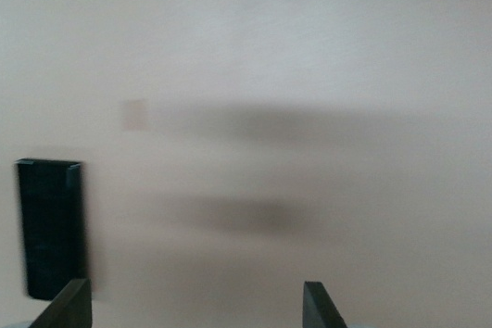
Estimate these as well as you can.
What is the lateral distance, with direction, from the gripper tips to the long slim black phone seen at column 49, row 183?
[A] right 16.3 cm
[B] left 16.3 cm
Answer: [B] left 16.3 cm
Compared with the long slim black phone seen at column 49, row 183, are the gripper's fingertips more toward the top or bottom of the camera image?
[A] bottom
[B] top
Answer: [A] bottom
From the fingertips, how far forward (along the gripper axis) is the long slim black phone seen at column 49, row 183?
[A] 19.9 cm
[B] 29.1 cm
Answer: [A] 19.9 cm
